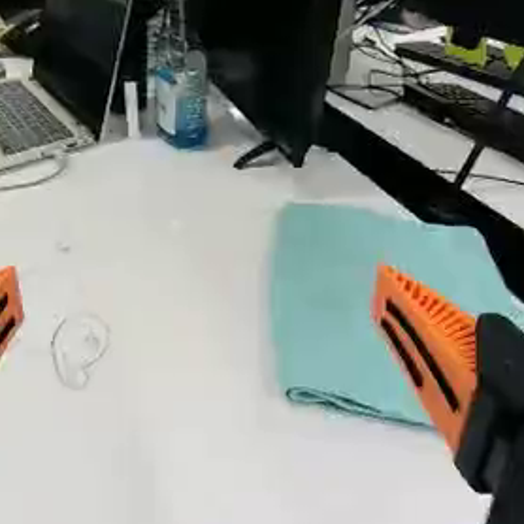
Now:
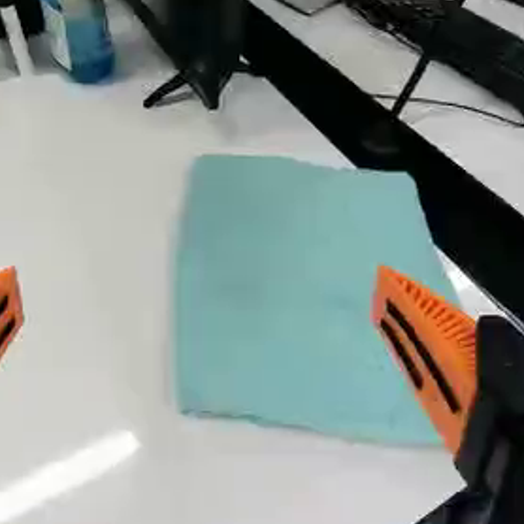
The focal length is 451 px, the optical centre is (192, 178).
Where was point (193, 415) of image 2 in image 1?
[291, 395]
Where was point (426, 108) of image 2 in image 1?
[487, 183]
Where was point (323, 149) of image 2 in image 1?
[395, 209]
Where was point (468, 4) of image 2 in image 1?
[516, 107]
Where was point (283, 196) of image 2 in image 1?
[363, 239]
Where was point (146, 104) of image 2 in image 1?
[235, 166]
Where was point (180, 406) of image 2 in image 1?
[281, 387]
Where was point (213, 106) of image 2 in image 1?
[299, 166]
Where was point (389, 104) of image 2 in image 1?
[451, 178]
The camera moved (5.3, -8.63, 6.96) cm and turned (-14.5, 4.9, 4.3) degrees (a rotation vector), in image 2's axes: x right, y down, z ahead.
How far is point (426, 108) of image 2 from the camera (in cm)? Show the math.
Match in image 1: (487, 183)
Lens distortion: small
With the camera's turn undone = (487, 183) rotated by (14.5, -4.9, -4.3) degrees = (439, 49)
Parallax in y = 49 − 108 = -59 px
Pixels from centre = 49 − 178 = -129 px
Depth = (focal length × move down − pixels from centre × move ahead) / parallax = (451 × (-8.63) − (-129) × 6.96) / (-59) = (-3892.13 − (-897.84)) / (-59) = -2994.29 / (-59) = 50.8 cm
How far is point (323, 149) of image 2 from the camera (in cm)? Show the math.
Match in image 1: (395, 209)
Lens distortion: small
With the camera's turn undone = (395, 209) rotated by (14.5, -4.9, -4.3) degrees = (351, 81)
Parallax in y = 81 − 149 = -68 px
Pixels from centre = 81 − 178 = -97 px
Depth = (focal length × move down − pixels from centre × move ahead) / parallax = (451 × (-8.63) − (-97) × 6.96) / (-68) = (-3892.13 − (-675.12)) / (-68) = -3217.01 / (-68) = 47.3 cm
